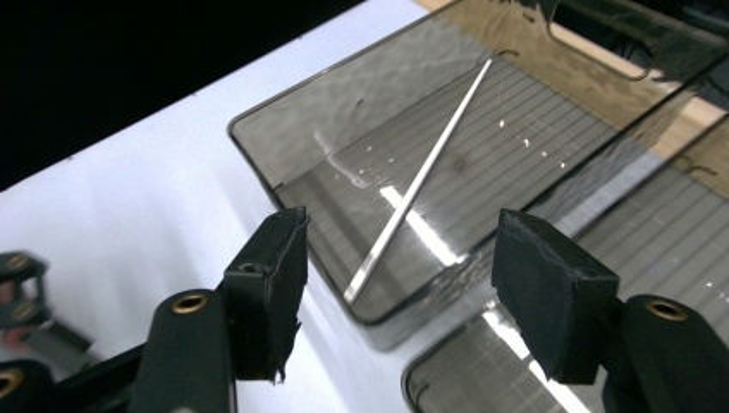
what is distance of the bin at 532,121 to the camera
approx. 298 millimeters
What depth does the camera see point 171,253 at?
approx. 282 millimeters
What's the depth of point 274,90 in this frame?
approx. 362 millimeters
What's the distance to point 88,358 from the camera position?
approx. 171 millimeters
Point 134,289 — depth?
approx. 270 millimeters
What distance separates point 134,289 from the bin at 532,121?
approx. 329 millimeters
Depth estimate for point 351,129, please.
approx. 301 millimeters
